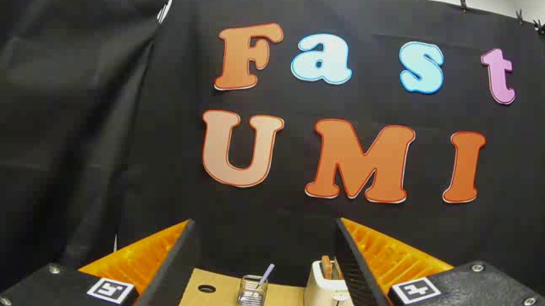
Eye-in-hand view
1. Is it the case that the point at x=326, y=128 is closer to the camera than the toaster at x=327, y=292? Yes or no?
No
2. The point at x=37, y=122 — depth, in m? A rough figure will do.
0.56 m
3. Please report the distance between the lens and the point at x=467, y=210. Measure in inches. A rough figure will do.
31 in
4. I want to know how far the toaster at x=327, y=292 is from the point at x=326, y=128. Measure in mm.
579 mm
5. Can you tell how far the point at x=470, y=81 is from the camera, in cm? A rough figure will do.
86 cm
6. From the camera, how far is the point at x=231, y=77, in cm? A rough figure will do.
99 cm
